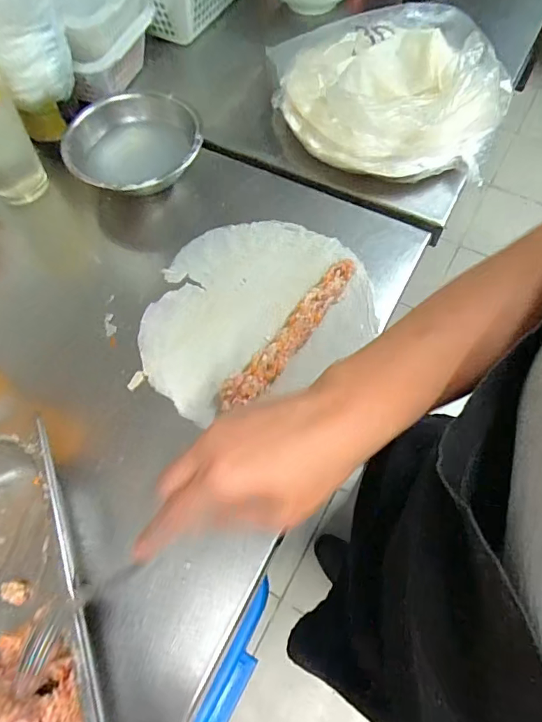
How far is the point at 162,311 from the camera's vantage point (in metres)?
0.478

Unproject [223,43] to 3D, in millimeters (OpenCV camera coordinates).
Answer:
(-70, -473, 694)

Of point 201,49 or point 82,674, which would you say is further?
point 201,49

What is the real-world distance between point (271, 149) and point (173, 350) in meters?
0.303

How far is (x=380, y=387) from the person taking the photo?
269 mm

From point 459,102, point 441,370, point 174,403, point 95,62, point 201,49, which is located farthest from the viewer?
point 201,49

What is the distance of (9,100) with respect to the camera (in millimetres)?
485

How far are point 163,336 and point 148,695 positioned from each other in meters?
0.312

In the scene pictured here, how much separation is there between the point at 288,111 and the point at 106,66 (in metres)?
0.225

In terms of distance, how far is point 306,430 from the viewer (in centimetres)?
25.5

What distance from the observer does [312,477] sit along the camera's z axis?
25.2cm

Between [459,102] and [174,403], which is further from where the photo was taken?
[459,102]

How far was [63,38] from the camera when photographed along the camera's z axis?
488mm

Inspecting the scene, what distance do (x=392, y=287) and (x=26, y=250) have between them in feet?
1.610

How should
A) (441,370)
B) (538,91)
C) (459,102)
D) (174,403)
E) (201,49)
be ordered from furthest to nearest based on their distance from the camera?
(538,91) > (201,49) > (459,102) > (174,403) > (441,370)

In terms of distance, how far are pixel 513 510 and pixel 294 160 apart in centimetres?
48.7

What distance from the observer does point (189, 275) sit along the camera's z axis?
49.7 cm

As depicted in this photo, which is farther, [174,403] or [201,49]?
[201,49]

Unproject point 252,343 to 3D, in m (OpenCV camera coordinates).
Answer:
(-0.018, -0.017, 0.463)

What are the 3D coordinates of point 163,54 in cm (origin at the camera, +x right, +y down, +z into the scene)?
(-15.7, -44.8, 68.0)

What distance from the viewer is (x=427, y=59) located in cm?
57.0

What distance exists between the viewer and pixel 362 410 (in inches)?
10.34

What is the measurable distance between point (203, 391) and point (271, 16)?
2.003 feet
